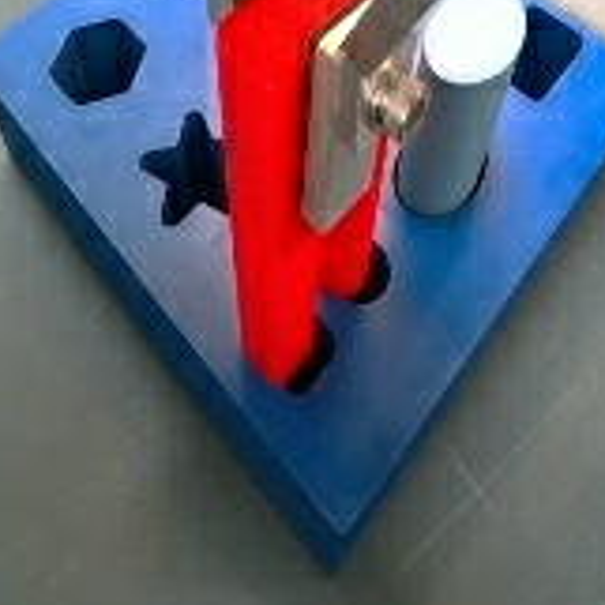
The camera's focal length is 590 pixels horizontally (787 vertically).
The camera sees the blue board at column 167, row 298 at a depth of 21.1cm.
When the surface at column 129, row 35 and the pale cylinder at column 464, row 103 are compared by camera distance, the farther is the surface at column 129, row 35.
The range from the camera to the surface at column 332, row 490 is 18.7cm.
